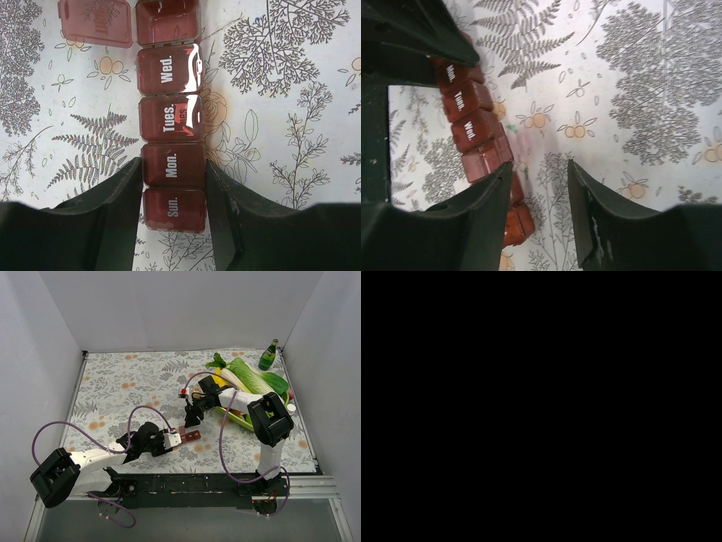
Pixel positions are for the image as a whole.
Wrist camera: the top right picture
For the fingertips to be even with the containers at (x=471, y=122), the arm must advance 2.0 inches.
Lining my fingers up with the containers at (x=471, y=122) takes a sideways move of 2.3 inches left.
